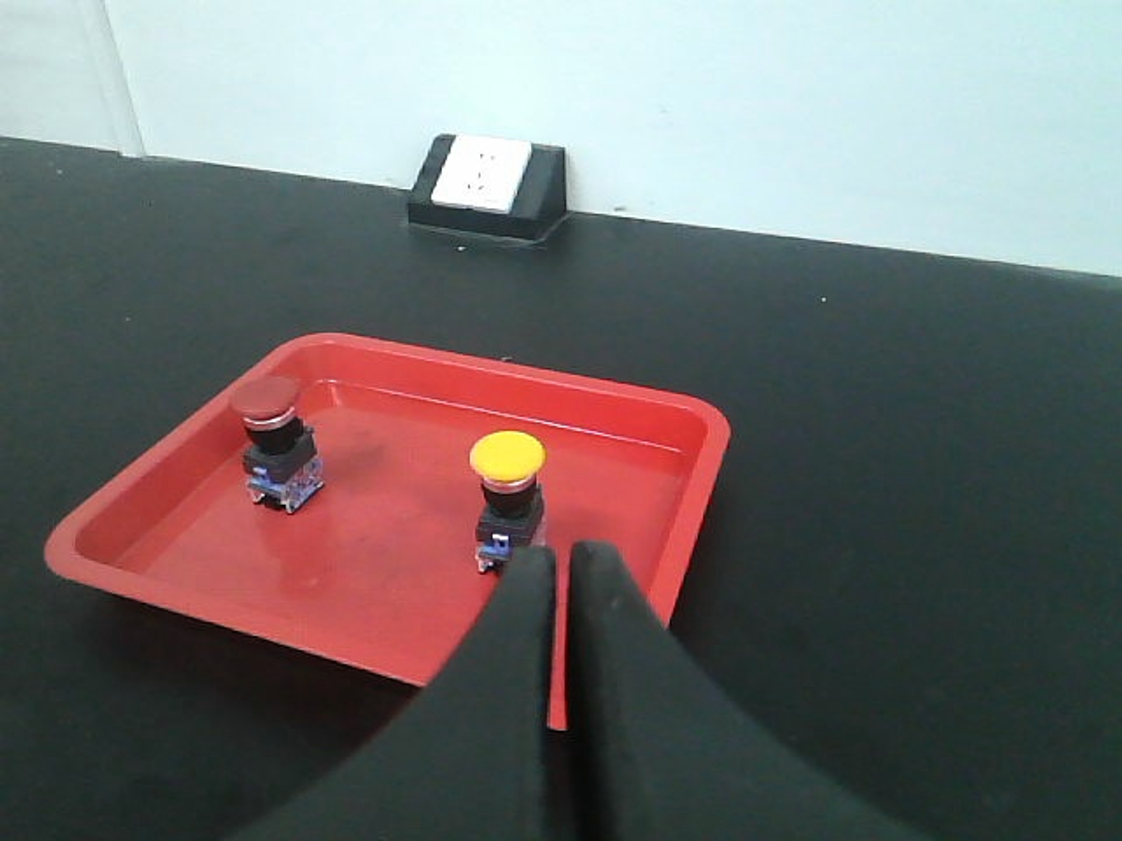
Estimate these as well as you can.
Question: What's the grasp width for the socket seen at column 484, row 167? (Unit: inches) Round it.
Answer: 3 inches.

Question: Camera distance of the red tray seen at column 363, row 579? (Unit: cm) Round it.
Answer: 48 centimeters.

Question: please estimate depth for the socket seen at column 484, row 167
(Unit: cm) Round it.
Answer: 88 centimeters.

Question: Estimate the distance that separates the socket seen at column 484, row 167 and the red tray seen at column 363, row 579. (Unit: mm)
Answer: 528 millimeters.

